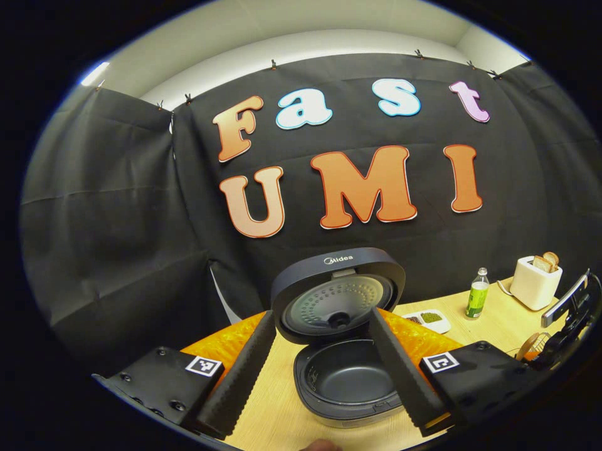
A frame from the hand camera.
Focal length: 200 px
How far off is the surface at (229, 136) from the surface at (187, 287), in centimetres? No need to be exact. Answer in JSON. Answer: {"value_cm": 83}
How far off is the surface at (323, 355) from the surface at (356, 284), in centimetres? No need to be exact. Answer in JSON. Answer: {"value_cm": 21}
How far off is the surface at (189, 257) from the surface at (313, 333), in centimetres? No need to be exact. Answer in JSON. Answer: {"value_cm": 77}
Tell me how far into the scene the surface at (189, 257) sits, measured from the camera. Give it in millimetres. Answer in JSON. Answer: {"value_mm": 860}
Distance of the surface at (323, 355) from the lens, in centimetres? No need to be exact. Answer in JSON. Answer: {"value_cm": 33}
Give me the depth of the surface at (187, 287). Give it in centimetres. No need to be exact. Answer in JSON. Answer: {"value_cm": 78}
